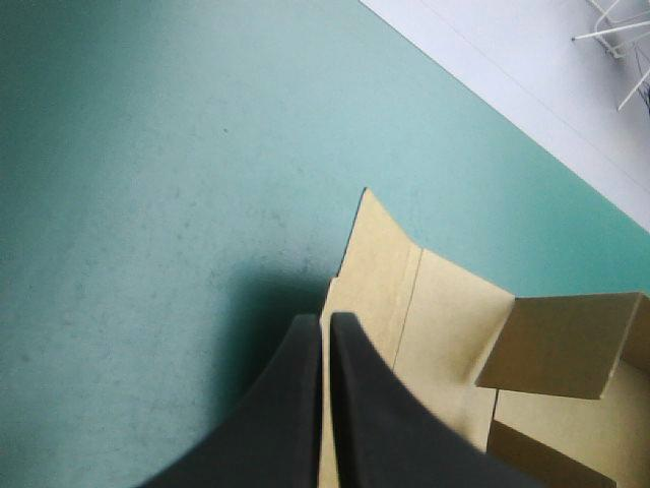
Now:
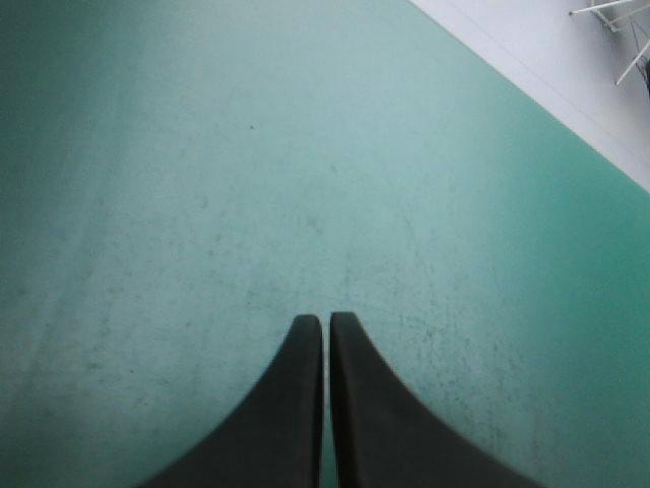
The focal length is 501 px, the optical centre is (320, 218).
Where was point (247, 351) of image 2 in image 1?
[206, 323]
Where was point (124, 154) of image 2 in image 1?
[107, 147]
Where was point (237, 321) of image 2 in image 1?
[198, 297]
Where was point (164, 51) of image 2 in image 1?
[149, 60]
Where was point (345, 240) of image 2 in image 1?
[307, 234]
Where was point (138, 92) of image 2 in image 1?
[123, 94]
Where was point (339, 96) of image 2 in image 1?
[311, 106]
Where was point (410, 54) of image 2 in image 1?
[384, 71]
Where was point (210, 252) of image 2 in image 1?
[179, 236]
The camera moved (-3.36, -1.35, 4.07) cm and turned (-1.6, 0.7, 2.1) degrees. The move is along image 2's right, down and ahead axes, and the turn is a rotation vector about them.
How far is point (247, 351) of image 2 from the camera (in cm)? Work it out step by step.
Same point in image 1: (206, 323)
Lens distortion: small
With the camera's turn undone = (206, 323) rotated by (1.6, -0.7, -2.1) degrees = (204, 313)
Disparity in x = 204 - 247 = -43 px
Pixels from centre = 204 - 320 = -116 px
Depth = (focal length * move right - pixels from centre * move ahead) / disparity = (501 * (-3.36) - (-116) * 4.07) / (-43) = (-1683.36 - (-472.12)) / (-43) = -1211.24 / (-43) = 28.2 cm
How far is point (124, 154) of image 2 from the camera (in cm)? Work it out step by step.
Same point in image 1: (107, 147)
Lens distortion: small
With the camera's turn undone = (107, 147) rotated by (1.6, -0.7, -2.1) degrees = (96, 140)
Disparity in x = 96 - 124 = -28 px
Pixels from centre = 96 - 320 = -224 px
Depth = (focal length * move right - pixels from centre * move ahead) / disparity = (501 * (-3.36) - (-224) * 4.07) / (-28) = (-1683.36 - (-911.68)) / (-28) = -771.68 / (-28) = 27.6 cm
